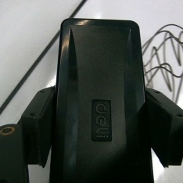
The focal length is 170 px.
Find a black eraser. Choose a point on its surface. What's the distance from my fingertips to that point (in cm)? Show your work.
Where the fingertips would meet: at (98, 98), depth: about 11.2 cm
Black eraser: at (101, 101), depth: about 7.8 cm
Ahead = object depth - fingertip depth = 7.8 - 11.2 = -3.4 cm
Right of the fingertips: about -0.2 cm
Down from the fingertips: about -0.1 cm
Total distance = sqrt(ahead^2 + right^2 + down^2) = sqrt((-3.4)^2 + (-0.2)^2 + (-0.1)^2) = 3.4 cm
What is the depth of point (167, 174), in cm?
10.0
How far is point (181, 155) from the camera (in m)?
0.066
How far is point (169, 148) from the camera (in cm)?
6.5
